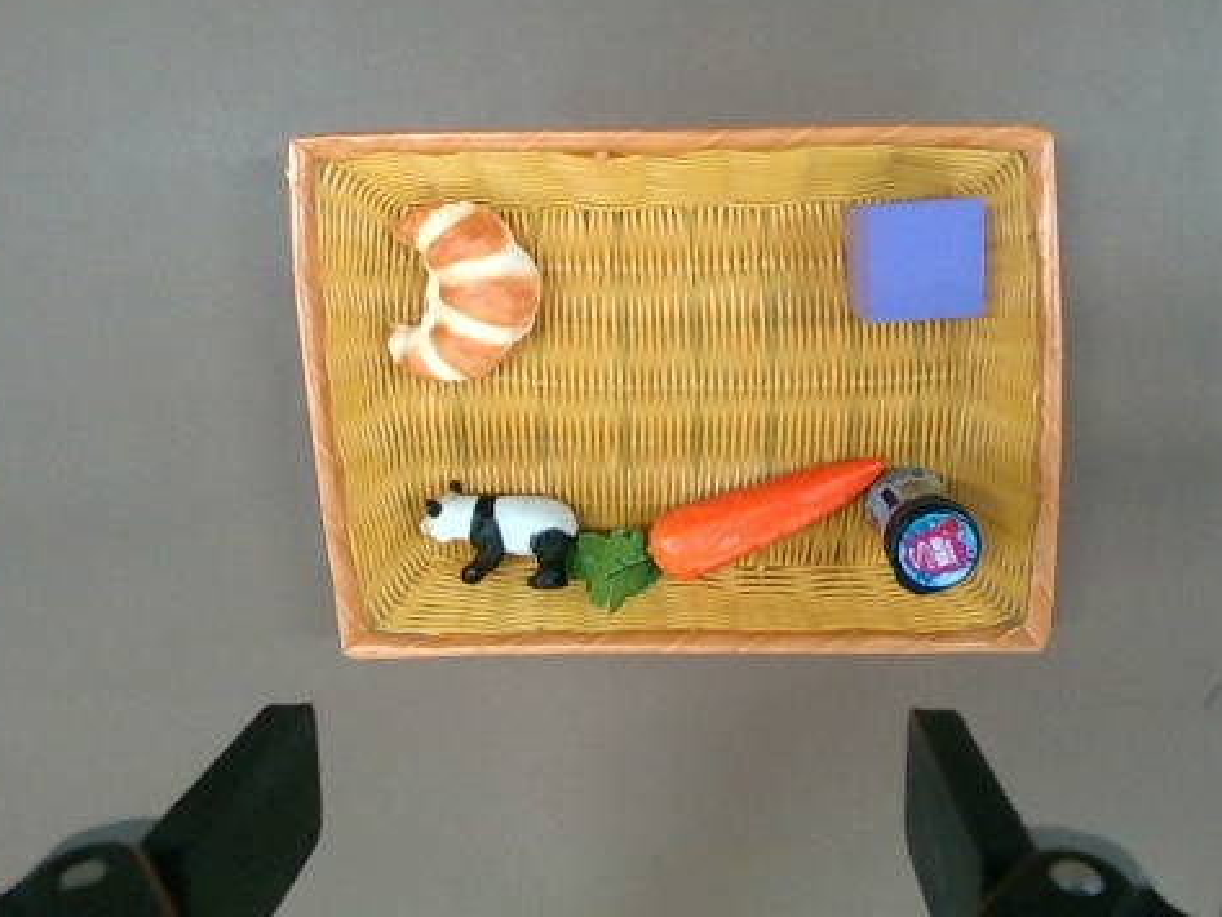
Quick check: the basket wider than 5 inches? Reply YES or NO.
YES.
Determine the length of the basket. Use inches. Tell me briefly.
Maybe 15.5 inches.
